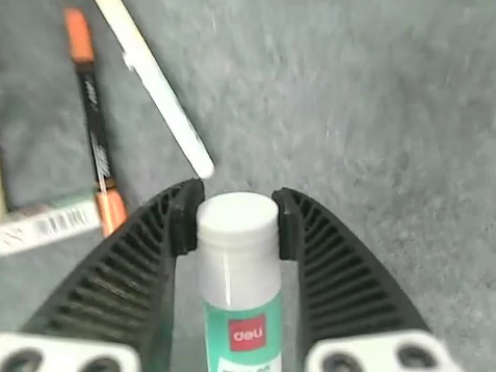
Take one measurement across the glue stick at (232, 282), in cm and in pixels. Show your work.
Physical size ≈ 2.1 cm
Edge pixels: (199, 284), (281, 281)
Apparent size = √((281 − 199)² + (284 − 281)²) = 82 px
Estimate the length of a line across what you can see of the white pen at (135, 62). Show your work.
Physical size ≈ 1.5 cm
Edge pixels: (128, 67), (150, 54)
Apparent size = √((150 − 128)² + (67 − 54)²) = 26 px
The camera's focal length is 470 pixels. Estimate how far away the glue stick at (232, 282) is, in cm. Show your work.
Depth = focal length × physical size ÷ apparent size = 470 × 2.1 ÷ 82 = 12.0 cm
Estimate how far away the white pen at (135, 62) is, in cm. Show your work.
Depth = focal length × physical size ÷ apparent size = 470 × 1.5 ÷ 26 = 27.1 cm
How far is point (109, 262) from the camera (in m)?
0.096
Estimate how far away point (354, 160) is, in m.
0.296
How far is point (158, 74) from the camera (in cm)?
26.9
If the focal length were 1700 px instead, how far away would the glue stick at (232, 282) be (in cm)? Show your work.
Depth = focal length × physical size ÷ apparent size = 1700 × 2.1 ÷ 82 = 43.5 cm
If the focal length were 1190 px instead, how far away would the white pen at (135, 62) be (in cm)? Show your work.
Depth = focal length × physical size ÷ apparent size = 1190 × 1.5 ÷ 26 = 68.7 cm
